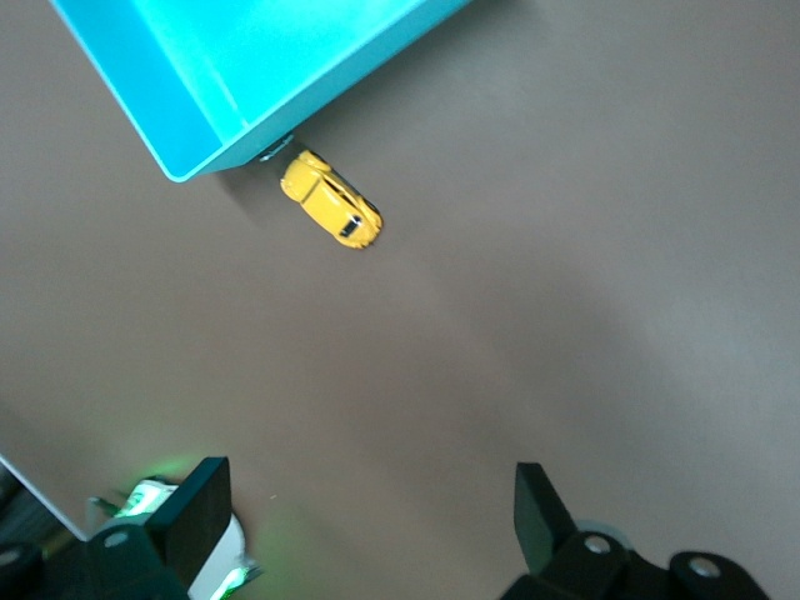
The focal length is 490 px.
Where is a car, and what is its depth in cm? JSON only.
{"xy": [331, 215], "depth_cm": 45.2}
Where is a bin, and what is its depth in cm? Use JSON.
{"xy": [250, 74], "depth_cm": 46.4}
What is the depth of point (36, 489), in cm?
68.8
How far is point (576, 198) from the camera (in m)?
0.440
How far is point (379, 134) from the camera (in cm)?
45.7
